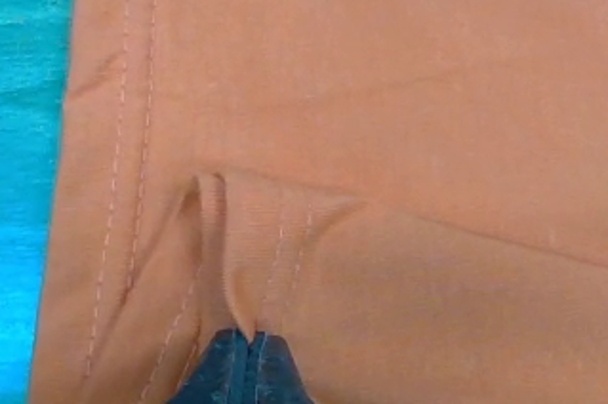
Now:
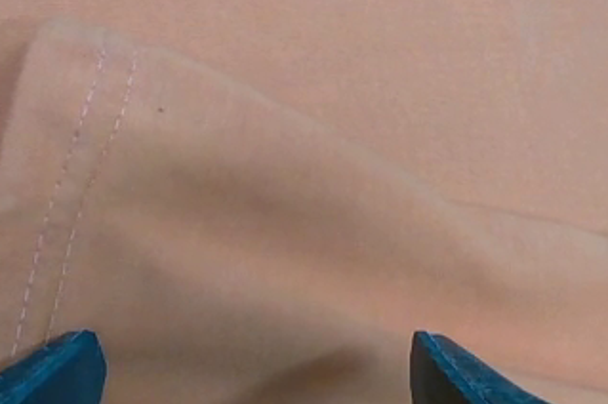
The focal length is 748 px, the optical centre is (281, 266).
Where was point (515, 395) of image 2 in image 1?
on the gripper
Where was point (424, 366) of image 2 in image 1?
on the gripper
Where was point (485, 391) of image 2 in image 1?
on the gripper
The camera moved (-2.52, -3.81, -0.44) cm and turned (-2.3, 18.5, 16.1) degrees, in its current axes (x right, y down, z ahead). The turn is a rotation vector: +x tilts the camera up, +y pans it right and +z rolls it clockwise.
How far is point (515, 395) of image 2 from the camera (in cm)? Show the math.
In image 1: it moves with the camera, so can't triangulate
Depth by eye ≈ 10.6 cm
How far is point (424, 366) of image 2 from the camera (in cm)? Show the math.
In image 1: it moves with the camera, so can't triangulate
Depth by eye ≈ 13.5 cm
